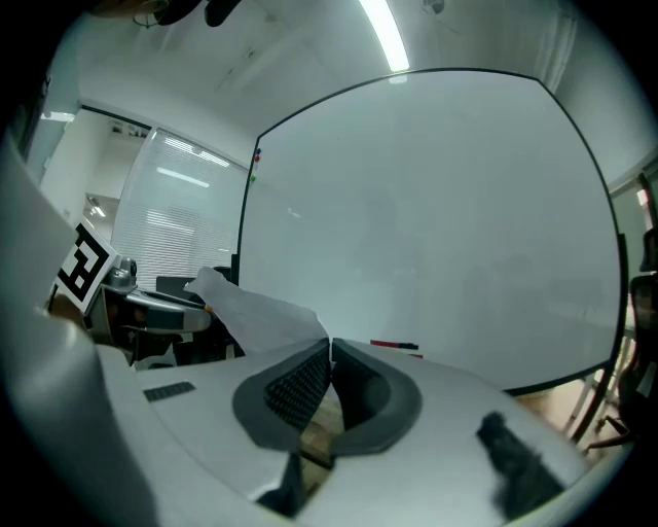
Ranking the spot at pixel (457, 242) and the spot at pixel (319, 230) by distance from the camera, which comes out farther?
the spot at pixel (319, 230)
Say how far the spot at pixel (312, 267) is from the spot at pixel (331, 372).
283 mm
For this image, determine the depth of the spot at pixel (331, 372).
98 mm
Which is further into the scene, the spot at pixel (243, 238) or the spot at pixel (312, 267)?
the spot at pixel (243, 238)
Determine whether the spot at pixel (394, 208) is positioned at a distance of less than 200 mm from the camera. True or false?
false
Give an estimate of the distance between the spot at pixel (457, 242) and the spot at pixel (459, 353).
202 mm
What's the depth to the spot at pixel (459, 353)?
209 mm
